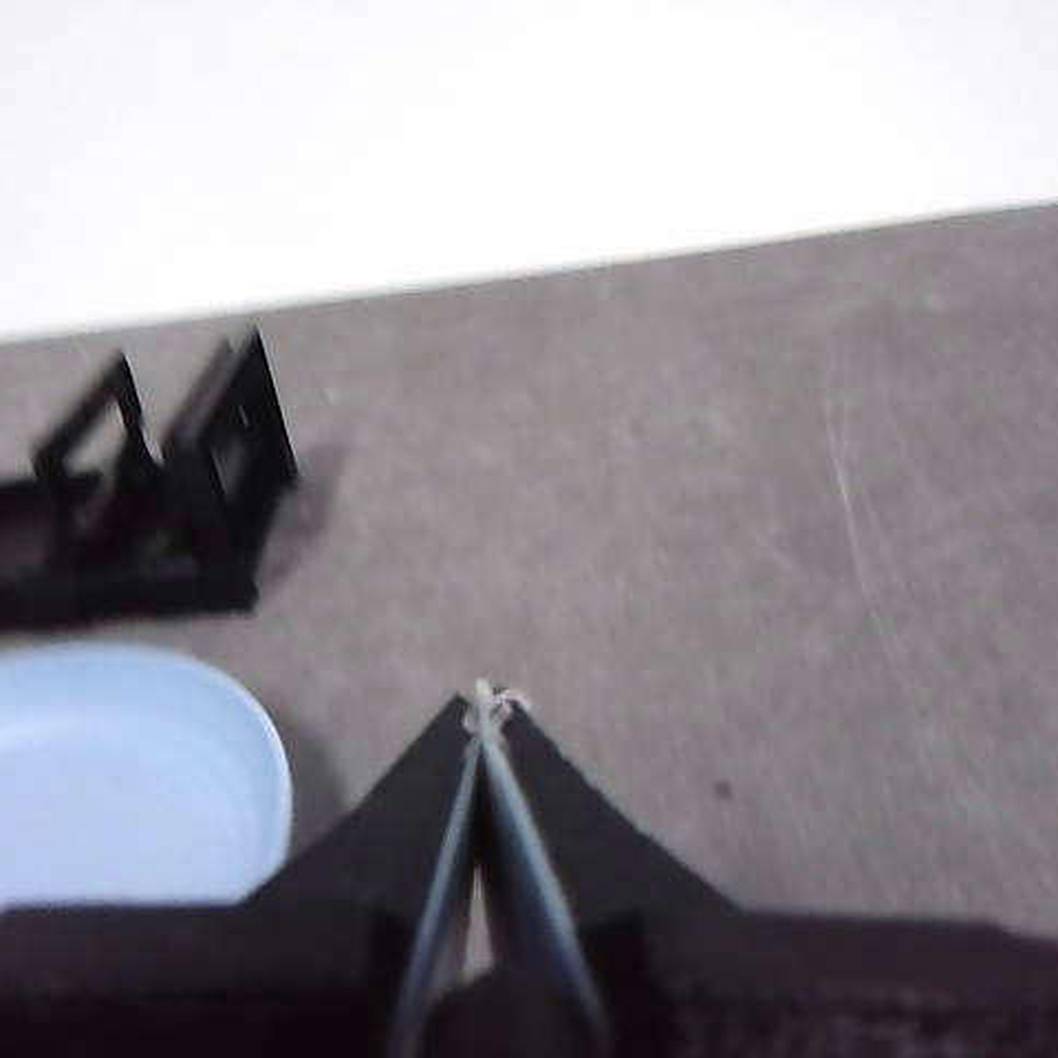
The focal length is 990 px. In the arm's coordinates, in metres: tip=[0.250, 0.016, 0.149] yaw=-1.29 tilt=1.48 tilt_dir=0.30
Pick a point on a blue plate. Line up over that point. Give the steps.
Blue plate: pixel (12, 814)
Spot straight below the gripper: below the image
Gap right in the image ≈ -0.173 m
Gap up in the image ≈ 0.143 m
Image right, in the arm's axes = (cos(yaw), sin(yaw)) = (cos(-1.29), sin(-1.29)) = (0.277, -0.961)
Image up, in the arm's axes = (-sin(yaw), cos(yaw)) = (0.961, 0.277)
Move = gap right * image right + gap up * image up = -0.173 * (0.277, -0.961) + 0.143 * (0.961, 0.277) = (0.090, 0.206) m
Target = tip + move = (0.250, 0.016) + (0.090, 0.206) = (0.340, 0.222) m
Length of the move = sqrt(0.090^2 + 0.206^2) = 0.225 m
Lined up before moving (within 0.02 m)? 0.225 >= 0.02, so no
